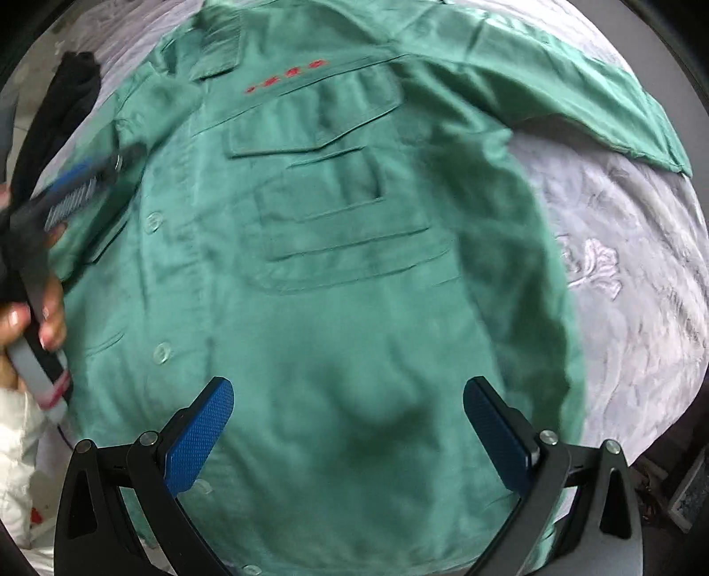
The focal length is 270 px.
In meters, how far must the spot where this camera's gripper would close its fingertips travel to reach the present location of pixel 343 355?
0.014

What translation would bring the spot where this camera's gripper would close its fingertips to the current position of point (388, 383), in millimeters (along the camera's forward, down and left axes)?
(7, 7, -21)

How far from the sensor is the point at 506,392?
0.130 meters

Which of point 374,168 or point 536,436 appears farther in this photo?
point 374,168

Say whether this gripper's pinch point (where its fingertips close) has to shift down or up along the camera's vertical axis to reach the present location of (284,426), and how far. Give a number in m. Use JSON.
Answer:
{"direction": "down", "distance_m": 0.038}

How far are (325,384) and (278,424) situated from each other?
1.59 inches

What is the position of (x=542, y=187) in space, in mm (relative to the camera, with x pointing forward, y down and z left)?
(132, -74, -128)

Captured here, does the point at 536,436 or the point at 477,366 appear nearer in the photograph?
the point at 536,436

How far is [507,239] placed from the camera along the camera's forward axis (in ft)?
0.424

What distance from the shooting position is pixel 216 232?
6.12 inches

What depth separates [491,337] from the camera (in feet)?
0.442

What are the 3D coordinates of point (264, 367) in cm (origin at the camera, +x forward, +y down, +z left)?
(14.9, 3.8, 4.7)

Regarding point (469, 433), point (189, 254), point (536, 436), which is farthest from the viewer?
point (189, 254)

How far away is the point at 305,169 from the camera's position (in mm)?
148

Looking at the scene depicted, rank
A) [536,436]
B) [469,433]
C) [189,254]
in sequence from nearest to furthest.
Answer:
[536,436] → [469,433] → [189,254]

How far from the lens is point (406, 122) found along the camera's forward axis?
140 mm

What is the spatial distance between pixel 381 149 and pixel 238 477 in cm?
23.1

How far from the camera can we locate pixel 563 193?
5.12 inches

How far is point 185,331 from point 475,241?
18.8 centimetres

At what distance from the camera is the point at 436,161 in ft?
0.448

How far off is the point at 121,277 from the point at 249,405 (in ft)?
0.507

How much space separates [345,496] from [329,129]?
22.7 cm

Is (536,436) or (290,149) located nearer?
(536,436)

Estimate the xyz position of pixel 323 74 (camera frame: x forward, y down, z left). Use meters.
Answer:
(0.147, -0.165, 0.016)

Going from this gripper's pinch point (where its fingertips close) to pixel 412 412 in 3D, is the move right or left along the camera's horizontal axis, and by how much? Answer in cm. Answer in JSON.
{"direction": "right", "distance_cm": 3.4}

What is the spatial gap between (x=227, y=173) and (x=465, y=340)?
7.08 inches

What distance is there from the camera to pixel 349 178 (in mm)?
144
